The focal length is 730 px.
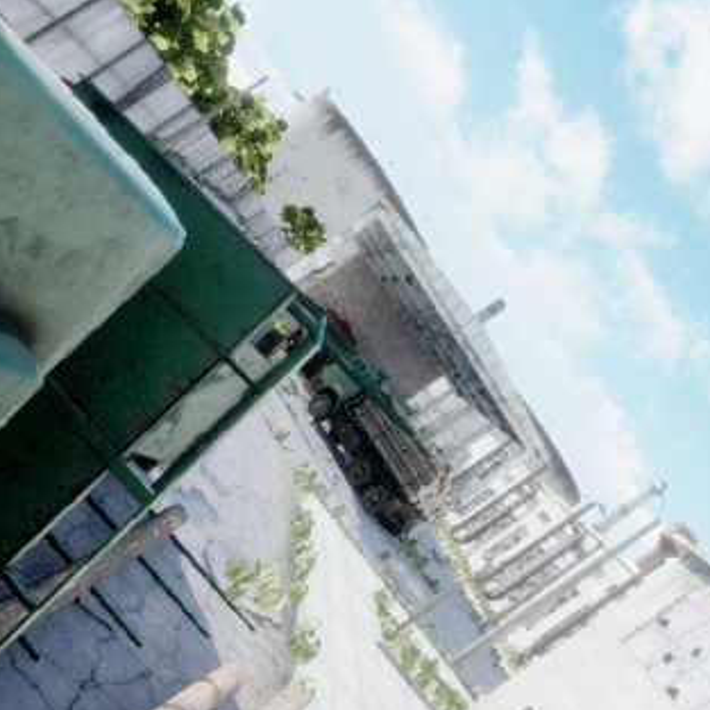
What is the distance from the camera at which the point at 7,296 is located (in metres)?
3.91

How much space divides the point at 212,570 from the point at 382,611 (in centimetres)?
902

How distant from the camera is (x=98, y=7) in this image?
13.2m

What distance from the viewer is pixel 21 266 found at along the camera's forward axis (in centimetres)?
386

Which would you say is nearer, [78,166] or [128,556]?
[78,166]

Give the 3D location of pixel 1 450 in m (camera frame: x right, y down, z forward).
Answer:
(-2.29, 0.69, 5.22)

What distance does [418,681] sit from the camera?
1739 cm

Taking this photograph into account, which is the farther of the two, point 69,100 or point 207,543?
point 207,543

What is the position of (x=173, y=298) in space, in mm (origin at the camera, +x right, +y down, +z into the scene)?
(-1169, -326, 5284)

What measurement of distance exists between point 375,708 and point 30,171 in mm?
12518

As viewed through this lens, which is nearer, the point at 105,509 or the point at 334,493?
the point at 105,509

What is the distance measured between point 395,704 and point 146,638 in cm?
856

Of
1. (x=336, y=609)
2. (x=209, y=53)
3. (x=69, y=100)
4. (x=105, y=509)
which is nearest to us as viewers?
(x=69, y=100)

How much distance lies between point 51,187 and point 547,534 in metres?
62.6

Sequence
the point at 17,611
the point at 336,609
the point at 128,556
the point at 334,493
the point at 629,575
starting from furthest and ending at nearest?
1. the point at 629,575
2. the point at 334,493
3. the point at 336,609
4. the point at 128,556
5. the point at 17,611

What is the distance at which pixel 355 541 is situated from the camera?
22695 mm

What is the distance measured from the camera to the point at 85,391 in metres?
5.21

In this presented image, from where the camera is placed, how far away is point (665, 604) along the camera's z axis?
1702 cm

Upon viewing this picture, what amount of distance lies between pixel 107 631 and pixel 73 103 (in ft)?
18.5

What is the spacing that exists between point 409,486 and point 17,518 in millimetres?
25363

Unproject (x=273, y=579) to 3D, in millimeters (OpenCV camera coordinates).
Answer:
(-1335, 3885, 12286)

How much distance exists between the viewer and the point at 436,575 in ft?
127

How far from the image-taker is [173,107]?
20.2m
